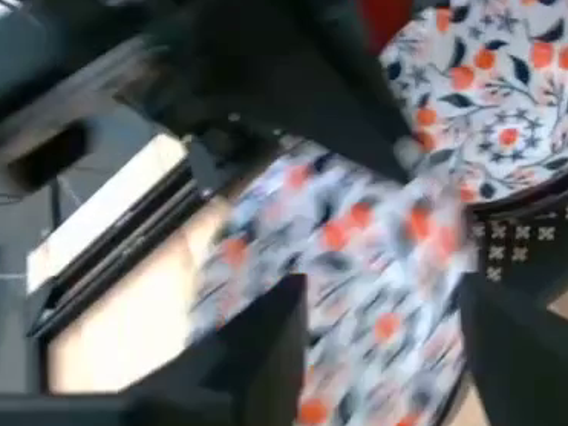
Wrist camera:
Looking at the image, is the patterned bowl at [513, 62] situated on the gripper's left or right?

From what I can see, right.

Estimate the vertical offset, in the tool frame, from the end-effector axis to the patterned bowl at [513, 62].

Go 4.2 cm up.

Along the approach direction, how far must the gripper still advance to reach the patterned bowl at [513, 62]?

I'd say 16.7 cm.

